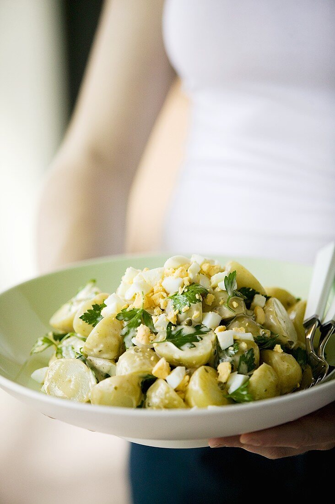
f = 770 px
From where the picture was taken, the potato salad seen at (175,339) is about 66 cm away.
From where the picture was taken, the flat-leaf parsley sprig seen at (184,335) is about 66 cm away.
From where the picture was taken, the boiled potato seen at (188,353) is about 65 cm away.
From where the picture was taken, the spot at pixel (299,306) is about 80 cm away.
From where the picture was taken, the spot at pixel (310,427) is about 68 cm away.
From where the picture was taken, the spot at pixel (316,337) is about 77 cm away.
